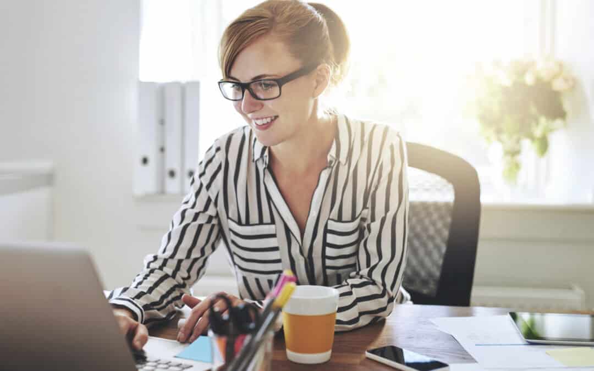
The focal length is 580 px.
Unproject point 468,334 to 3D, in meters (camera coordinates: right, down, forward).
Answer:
(0.27, 0.23, 0.91)

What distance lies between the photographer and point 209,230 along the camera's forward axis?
1.26 meters

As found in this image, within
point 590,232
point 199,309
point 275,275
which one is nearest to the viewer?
point 199,309

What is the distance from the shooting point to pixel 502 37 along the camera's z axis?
2.42 m

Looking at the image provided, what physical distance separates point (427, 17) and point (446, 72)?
25 cm

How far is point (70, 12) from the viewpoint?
89.5 inches

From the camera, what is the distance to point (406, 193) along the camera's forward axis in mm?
1217

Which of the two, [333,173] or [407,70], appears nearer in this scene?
[333,173]

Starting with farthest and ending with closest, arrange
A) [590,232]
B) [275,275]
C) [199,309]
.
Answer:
[590,232] → [275,275] → [199,309]

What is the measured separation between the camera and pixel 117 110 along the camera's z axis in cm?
228

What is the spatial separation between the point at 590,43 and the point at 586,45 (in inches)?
1.1

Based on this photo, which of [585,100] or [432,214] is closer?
[432,214]

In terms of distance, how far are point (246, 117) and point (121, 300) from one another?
430 millimetres

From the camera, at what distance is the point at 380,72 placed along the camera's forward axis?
248 centimetres

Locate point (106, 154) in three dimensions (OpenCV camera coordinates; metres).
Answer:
(-0.76, -0.12, 2.29)

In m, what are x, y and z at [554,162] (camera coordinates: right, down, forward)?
(1.08, -0.09, 2.42)

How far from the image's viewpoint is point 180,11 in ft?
7.80

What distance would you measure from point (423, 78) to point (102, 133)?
134 cm

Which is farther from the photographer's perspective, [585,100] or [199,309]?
[585,100]

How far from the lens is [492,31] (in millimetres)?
2418

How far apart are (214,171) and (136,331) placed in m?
0.51

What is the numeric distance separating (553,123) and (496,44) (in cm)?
41

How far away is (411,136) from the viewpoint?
249cm
